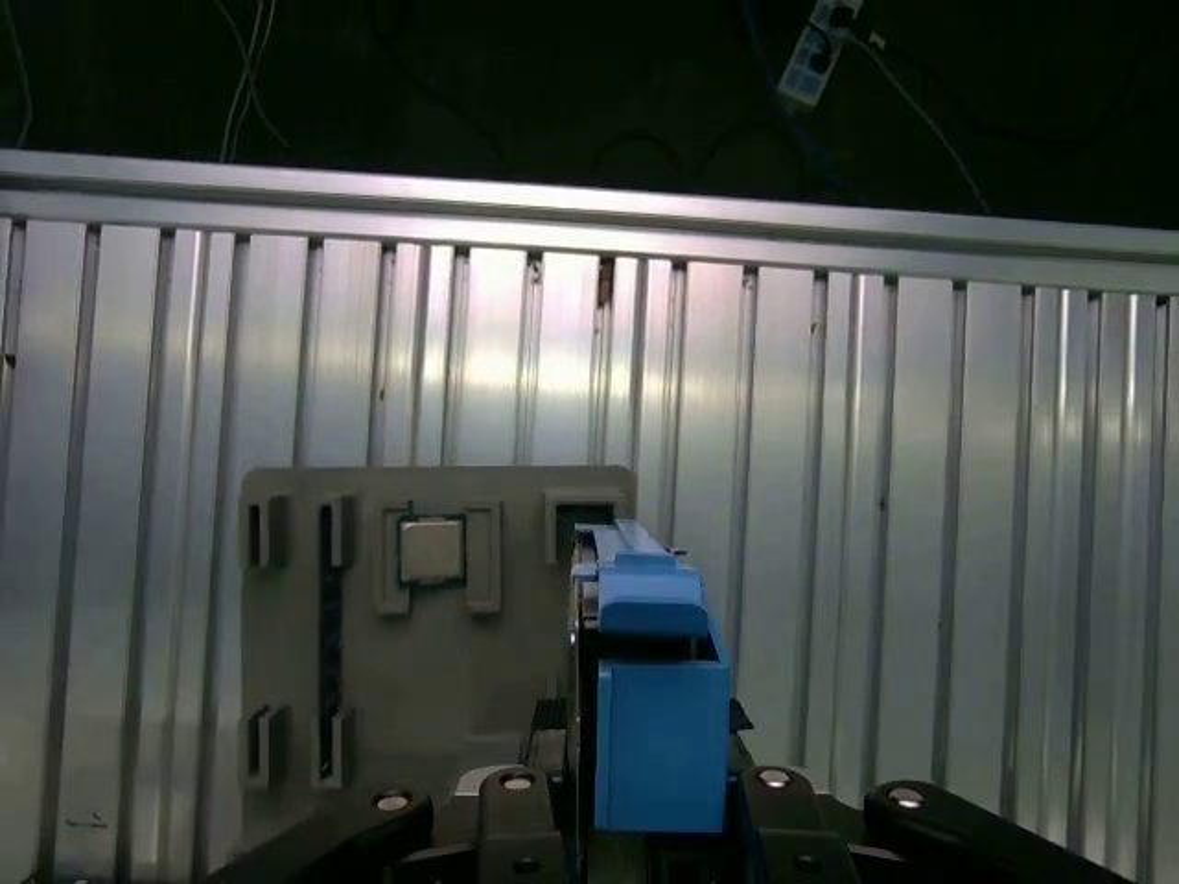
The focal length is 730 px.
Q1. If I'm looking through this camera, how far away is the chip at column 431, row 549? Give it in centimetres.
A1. About 37.7 centimetres

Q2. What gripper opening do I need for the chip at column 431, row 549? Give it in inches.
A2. About 1.3 inches

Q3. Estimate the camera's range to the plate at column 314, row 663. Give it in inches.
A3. About 15.0 inches

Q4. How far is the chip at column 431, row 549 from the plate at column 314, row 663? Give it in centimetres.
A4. About 8.7 centimetres

